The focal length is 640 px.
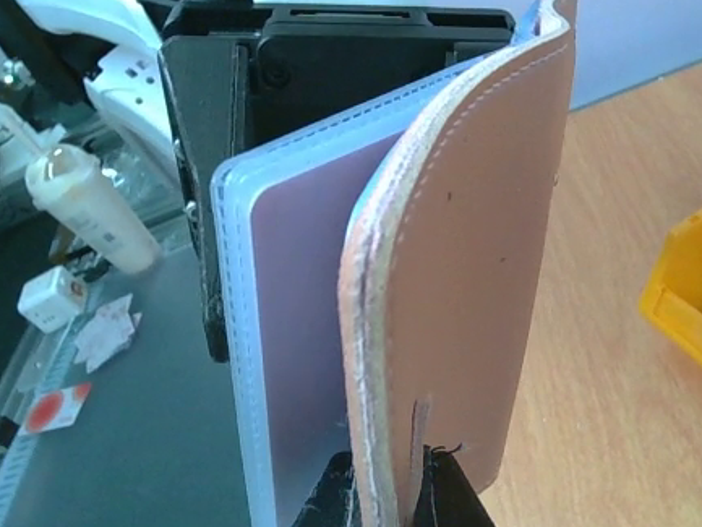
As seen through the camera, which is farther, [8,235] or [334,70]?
[8,235]

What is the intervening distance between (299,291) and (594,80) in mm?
744

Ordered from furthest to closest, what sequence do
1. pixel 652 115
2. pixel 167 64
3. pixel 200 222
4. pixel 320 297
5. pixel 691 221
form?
pixel 652 115
pixel 691 221
pixel 167 64
pixel 200 222
pixel 320 297

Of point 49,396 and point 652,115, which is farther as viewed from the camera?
point 49,396

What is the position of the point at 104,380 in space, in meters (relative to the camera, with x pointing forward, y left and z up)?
(0.733, 0.276, -0.131)

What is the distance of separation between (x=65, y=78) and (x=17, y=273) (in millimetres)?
3243

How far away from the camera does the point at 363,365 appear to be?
7.0 cm

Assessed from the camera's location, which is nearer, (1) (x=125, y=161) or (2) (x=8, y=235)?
(1) (x=125, y=161)

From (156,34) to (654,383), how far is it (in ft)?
1.249

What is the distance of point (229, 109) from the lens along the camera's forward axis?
5.81 inches

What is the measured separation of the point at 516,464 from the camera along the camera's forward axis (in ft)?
1.435

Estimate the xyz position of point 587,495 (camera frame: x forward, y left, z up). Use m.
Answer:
(0.399, -0.152, -0.149)

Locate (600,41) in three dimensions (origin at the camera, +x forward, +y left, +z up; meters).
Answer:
(0.698, -0.281, 0.250)

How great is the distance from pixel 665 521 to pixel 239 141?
0.357m

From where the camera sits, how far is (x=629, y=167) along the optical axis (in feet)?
1.895

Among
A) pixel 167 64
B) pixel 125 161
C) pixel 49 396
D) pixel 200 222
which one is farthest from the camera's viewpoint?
pixel 125 161

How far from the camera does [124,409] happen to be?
0.682m

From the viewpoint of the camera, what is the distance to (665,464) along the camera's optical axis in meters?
0.388

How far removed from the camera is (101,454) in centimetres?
64.8

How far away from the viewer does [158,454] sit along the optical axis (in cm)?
61.1

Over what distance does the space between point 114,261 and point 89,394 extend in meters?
0.187

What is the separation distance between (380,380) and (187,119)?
0.316ft

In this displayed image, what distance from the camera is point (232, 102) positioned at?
0.149 meters
